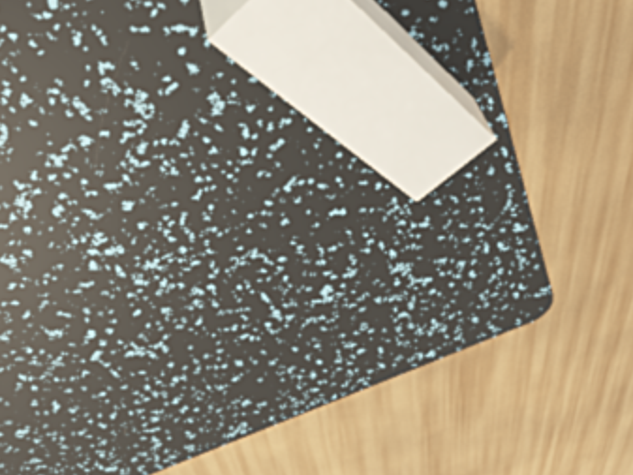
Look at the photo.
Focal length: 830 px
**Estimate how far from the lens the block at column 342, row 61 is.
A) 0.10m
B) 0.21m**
B)

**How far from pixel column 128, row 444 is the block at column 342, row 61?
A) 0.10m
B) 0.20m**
B)

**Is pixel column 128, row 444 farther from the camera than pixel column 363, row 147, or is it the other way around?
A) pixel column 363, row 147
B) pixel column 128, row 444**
B)

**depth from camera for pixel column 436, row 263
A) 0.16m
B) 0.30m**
B)

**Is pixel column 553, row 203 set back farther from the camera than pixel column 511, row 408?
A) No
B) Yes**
A)

